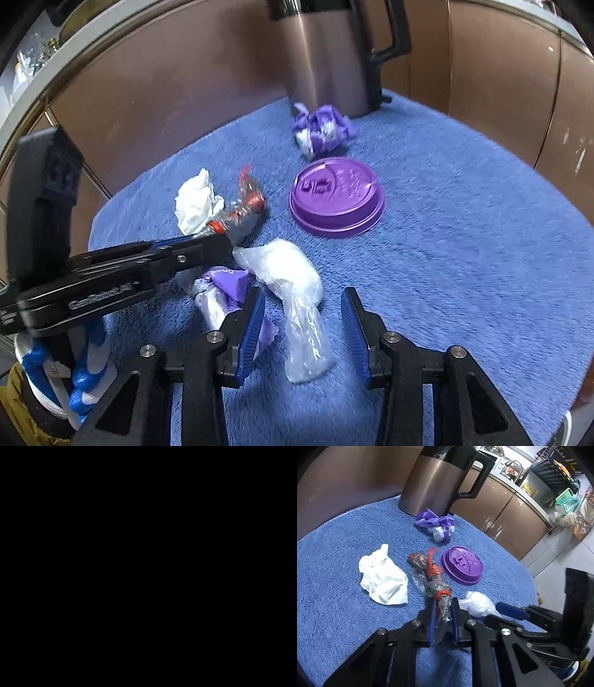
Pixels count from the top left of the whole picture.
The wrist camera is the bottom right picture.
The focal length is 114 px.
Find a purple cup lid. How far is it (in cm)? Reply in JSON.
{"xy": [462, 564], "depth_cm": 19.0}
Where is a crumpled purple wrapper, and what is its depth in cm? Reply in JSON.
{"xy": [436, 522], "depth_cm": 20.8}
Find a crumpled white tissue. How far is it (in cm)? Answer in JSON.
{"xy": [383, 575], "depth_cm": 11.5}
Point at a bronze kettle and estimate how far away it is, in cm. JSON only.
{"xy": [438, 479], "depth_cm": 20.1}
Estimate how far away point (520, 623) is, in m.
0.184
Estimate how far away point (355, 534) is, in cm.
15.6
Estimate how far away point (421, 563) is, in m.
0.158
